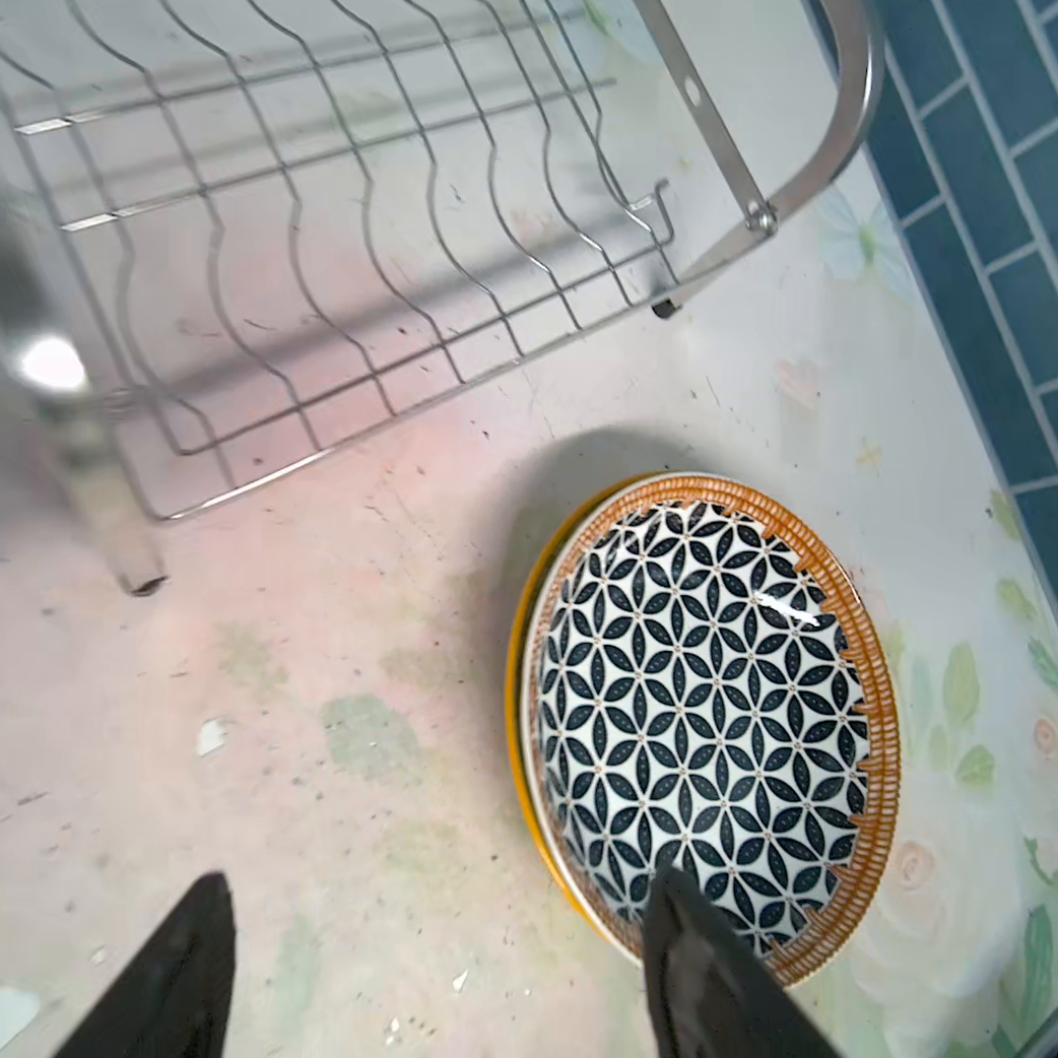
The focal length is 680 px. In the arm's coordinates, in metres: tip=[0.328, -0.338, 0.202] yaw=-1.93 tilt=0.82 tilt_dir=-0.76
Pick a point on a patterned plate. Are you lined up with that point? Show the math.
Patterned plate: pixel (708, 742)
Spot straight below the gripper: (252, 760)
Error right in the picture ≈ 0.208 m
Error up in the picture ≈ 0.001 m
Picture right, in the arm's axes = (cos(yaw), sin(yaw)) = (cos(-1.93), sin(-1.93)) = (-0.352, -0.936)
Picture up, in the arm's axes = (-sin(yaw), cos(yaw)) = (0.936, -0.352)
Move = error right × picture right + error up × picture up = 0.208 × (-0.352, -0.936) + 0.001 × (0.936, -0.352) = (-0.072, -0.195) m
Goal = tip + move = (0.328, -0.338) + (-0.072, -0.195) = (0.256, -0.533) m
Length of the move = √((-0.072)² + (-0.195)²) = 0.208 m
Lined up (within 0.02 m)? 0.208 ≥ 0.02, so no
